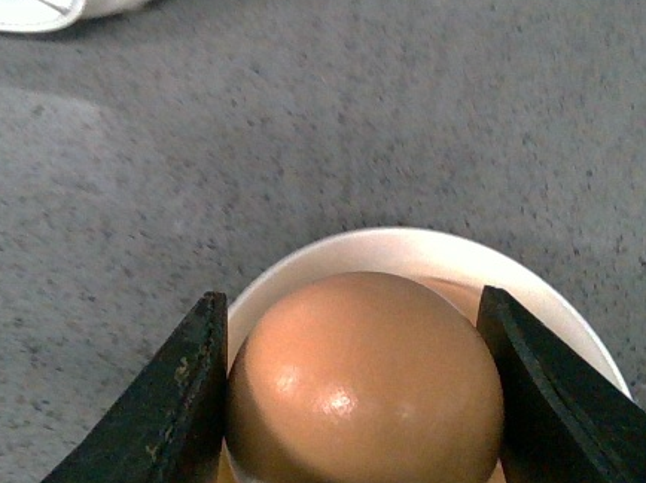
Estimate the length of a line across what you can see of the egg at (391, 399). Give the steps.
Actual size ~ 3.9 cm
Opposite edges: (228, 399), (502, 399)
Apparent size = 502 - 228 = 274 px
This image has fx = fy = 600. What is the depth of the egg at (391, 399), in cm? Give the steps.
Depth = focal length * actual size / apparent size = 600 * 3.9 / 274 = 8.5 cm
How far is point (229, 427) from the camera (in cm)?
8.8
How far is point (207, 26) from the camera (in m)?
0.31
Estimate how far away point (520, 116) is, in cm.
26.6
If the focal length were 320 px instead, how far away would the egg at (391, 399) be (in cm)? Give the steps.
Depth = focal length * actual size / apparent size = 320 * 3.9 / 274 = 4.6 cm
